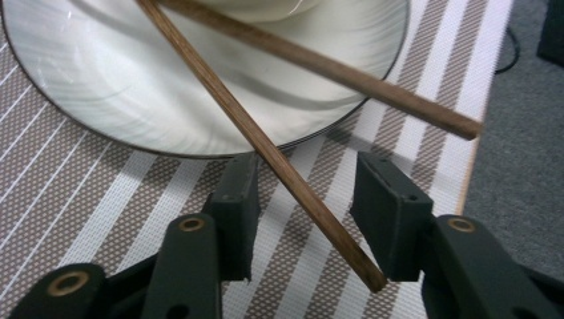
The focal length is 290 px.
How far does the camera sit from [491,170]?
782 millimetres

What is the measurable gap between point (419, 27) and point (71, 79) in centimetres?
18.2

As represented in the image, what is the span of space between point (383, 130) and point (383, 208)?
0.256ft

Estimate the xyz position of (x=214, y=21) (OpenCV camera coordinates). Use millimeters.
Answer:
(-27, -56, 118)

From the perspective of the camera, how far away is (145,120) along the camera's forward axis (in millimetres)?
126

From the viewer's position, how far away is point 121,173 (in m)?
0.132

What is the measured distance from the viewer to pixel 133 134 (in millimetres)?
113

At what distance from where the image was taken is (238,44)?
14.7cm

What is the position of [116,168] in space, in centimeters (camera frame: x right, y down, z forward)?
(-7.6, 0.4, 13.3)

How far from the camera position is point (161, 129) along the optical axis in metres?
0.124

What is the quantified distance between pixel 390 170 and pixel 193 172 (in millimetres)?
88

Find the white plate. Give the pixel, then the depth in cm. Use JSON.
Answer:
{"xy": [166, 85], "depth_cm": 13.8}

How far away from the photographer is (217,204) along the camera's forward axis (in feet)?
0.229

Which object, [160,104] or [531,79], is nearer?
[160,104]

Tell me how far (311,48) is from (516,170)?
89.9cm

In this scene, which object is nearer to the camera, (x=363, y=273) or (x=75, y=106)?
(x=363, y=273)

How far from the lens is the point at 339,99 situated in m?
0.131

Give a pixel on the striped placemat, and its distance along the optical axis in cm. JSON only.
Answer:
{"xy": [87, 200], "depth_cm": 12.8}

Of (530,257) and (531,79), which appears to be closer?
(530,257)
